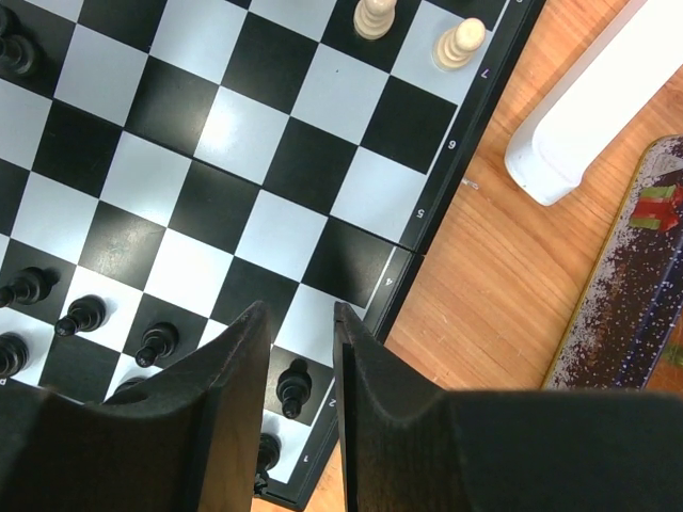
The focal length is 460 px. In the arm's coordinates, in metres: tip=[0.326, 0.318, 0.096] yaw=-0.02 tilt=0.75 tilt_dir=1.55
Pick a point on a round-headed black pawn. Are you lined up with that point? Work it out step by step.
Round-headed black pawn: pixel (161, 336)
Spot straight below the gripper: (305, 282)
Gap right in the picture ≈ -0.064 m
Gap up in the picture ≈ -0.024 m
Picture right, in the arm's axes = (cos(yaw), sin(yaw)) = (cos(-0.02), sin(-0.02)) = (1.000, -0.020)
Picture up, in the arm's axes = (-sin(yaw), cos(yaw)) = (0.020, 1.000)
Move = gap right · picture right + gap up · picture up = -0.064 · (1.000, -0.020) + (-0.024) · (0.020, 1.000) = (-0.064, -0.023) m
Goal = tip + move = (0.326, 0.318) + (-0.064, -0.023) = (0.262, 0.295) m
Length of the move = √((-0.064)² + (-0.023)²) = 0.068 m
Lined up (within 0.02 m)? 0.068 ≥ 0.02, so no
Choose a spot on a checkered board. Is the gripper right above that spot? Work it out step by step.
Checkered board: pixel (218, 164)
Spot straight below the gripper: (305, 282)
Gap right in the picture ≈ -0.037 m
Gap up in the picture ≈ 0.050 m
Picture right, in the arm's axes = (cos(yaw), sin(yaw)) = (cos(-0.02), sin(-0.02)) = (1.000, -0.020)
Picture up, in the arm's axes = (-sin(yaw), cos(yaw)) = (0.020, 1.000)
Move = gap right · picture right + gap up · picture up = -0.037 · (1.000, -0.020) + 0.050 · (0.020, 1.000) = (-0.036, 0.051) m
Goal = tip + move = (0.326, 0.318) + (-0.036, 0.051) = (0.290, 0.369) m
Length of the move = √((-0.036)² + 0.051²) = 0.062 m
Lined up (within 0.02 m)? 0.062 ≥ 0.02, so no
